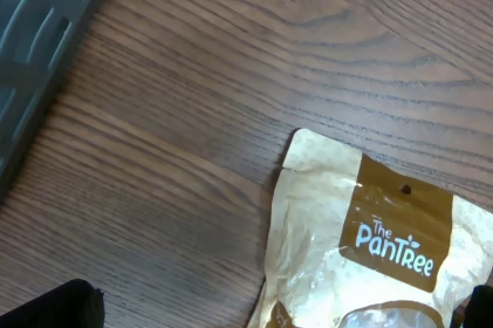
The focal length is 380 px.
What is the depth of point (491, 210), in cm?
25.3
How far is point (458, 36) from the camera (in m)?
0.24
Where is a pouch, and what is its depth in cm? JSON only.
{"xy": [371, 262], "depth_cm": 21.3}
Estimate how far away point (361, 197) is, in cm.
22.0
